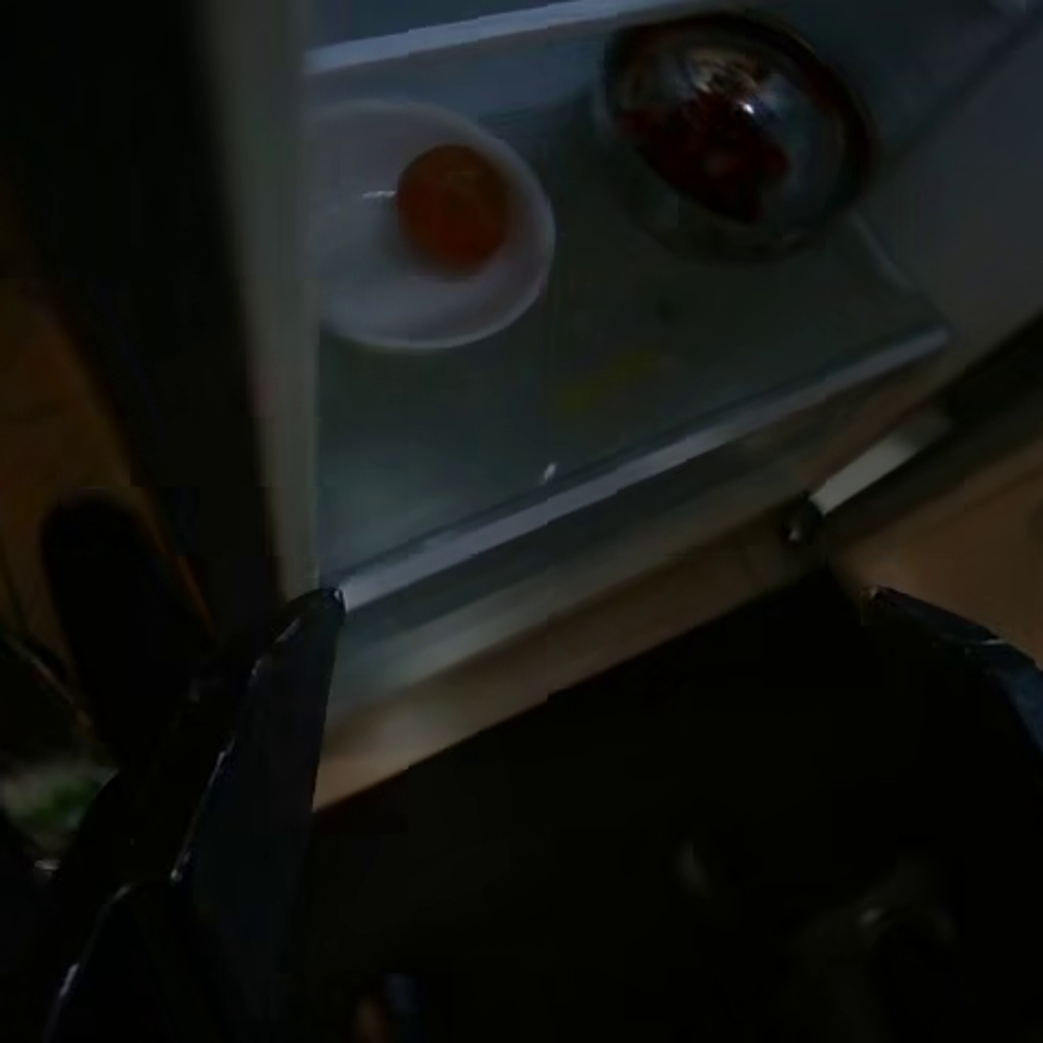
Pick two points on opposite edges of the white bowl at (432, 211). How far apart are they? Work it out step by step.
True span ≈ 13.3 cm
Edge pixels: (432, 105), (432, 348)
Apparent span = 348 - 105 = 243 px
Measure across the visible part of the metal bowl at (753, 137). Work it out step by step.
True span ≈ 17.3 cm
Edge pixels: (598, 137), (874, 137)
Apparent span = 874 - 598 = 276 px
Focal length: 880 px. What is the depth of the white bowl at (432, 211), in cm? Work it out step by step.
Distance = focal length * true span / apparent span = 880 * 13.3 / 243 = 48.2 cm
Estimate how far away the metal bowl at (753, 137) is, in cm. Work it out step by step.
Distance = focal length * true span / apparent span = 880 * 17.3 / 276 = 55.2 cm
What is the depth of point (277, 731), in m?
0.09
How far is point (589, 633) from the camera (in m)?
0.79
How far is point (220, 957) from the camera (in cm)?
6.8
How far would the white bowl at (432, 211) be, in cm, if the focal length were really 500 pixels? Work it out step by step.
Distance = focal length * true span / apparent span = 500 * 13.3 / 243 = 27.4 cm
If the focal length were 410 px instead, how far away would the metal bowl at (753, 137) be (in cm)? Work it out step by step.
Distance = focal length * true span / apparent span = 410 * 17.3 / 276 = 25.7 cm
